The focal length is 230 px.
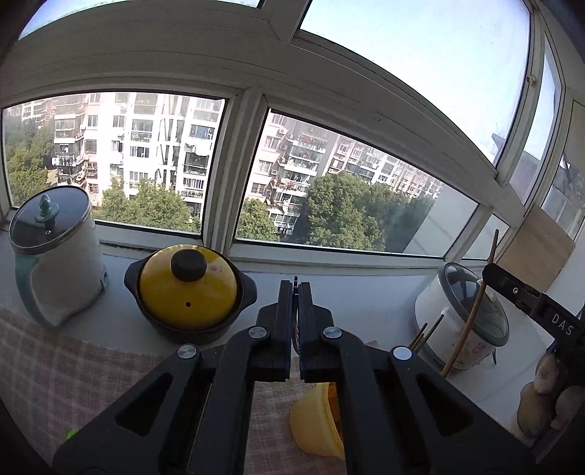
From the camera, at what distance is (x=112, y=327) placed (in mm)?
241

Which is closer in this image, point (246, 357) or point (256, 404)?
point (246, 357)

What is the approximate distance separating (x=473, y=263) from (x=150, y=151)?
1.42 metres

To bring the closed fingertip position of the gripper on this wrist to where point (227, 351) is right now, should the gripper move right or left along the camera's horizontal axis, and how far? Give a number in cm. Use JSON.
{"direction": "left", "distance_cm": 2.2}

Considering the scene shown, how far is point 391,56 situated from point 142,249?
2.090 ft

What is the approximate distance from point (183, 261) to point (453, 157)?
22.66 inches

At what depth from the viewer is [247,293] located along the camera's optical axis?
31.8 centimetres

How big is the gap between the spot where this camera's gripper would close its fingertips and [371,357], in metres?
0.07

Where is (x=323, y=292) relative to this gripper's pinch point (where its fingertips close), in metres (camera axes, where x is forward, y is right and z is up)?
(0.352, 0.067, -0.101)

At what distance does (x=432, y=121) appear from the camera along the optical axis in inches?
13.37

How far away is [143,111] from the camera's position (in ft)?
0.91

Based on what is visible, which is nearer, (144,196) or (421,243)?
(144,196)

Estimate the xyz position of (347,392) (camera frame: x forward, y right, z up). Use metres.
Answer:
(0.050, 0.015, -0.046)

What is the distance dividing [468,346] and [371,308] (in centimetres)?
25.3

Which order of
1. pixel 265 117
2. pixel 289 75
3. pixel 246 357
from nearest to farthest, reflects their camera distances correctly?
1. pixel 246 357
2. pixel 289 75
3. pixel 265 117

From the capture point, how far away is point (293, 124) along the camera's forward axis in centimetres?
36.3

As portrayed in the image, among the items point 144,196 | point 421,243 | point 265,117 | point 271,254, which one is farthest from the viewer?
point 421,243

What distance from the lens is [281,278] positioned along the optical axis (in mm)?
480

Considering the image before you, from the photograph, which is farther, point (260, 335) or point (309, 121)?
point (309, 121)

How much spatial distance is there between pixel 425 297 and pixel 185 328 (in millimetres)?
494

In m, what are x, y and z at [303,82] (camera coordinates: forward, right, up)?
(0.266, 0.015, 0.208)

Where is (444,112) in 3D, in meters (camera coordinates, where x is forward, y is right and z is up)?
(0.412, 0.377, 0.294)

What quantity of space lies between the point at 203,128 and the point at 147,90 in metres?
0.12

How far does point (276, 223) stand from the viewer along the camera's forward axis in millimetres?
490

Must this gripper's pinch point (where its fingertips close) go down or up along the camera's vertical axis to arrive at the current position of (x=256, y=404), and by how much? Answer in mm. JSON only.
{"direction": "down", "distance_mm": 207}

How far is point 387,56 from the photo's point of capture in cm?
31.3

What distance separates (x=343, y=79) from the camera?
10.66 inches
